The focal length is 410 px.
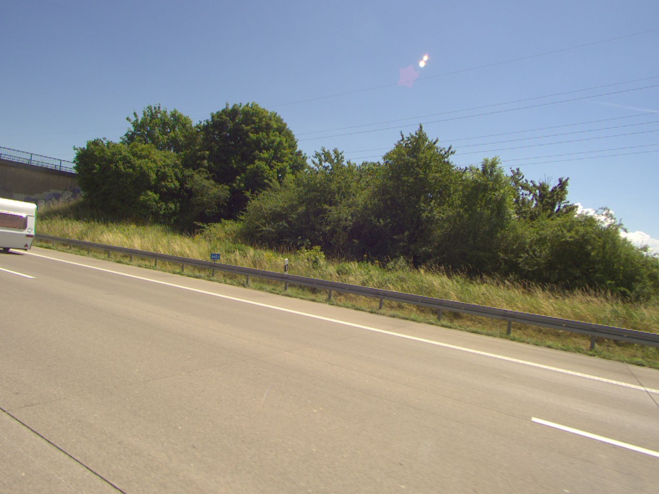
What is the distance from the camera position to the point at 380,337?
878 cm

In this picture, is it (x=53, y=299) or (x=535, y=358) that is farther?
(x=535, y=358)

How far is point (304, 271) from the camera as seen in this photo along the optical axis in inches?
728

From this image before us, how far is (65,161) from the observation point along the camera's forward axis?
39.9 m

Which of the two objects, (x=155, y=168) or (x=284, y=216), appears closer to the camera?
(x=284, y=216)

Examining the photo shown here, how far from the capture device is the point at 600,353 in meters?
10.2

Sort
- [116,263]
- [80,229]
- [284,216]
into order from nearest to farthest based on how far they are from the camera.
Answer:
[116,263] → [284,216] → [80,229]

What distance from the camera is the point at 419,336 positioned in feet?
31.8

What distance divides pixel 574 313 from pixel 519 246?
20.7ft

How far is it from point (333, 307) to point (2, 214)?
1272cm

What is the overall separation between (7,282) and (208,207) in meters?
29.3

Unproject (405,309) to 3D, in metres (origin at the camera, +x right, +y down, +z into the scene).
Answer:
(2.87, 2.30, 15.50)

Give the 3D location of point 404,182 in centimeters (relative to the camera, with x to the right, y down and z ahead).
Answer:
(430, -357, 2345)

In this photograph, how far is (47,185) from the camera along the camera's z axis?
129ft

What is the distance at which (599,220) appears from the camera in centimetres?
1812

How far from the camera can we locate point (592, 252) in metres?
17.5

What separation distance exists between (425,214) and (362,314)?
10.2 meters

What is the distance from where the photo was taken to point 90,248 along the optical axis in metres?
22.6

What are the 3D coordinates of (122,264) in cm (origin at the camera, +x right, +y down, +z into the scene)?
(-1021, 83, 1988)

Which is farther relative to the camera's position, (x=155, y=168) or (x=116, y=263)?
(x=155, y=168)

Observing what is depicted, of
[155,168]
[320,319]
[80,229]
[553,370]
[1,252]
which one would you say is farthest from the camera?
[155,168]

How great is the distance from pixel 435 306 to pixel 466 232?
8.61m

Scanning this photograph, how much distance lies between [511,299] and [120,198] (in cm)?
3365
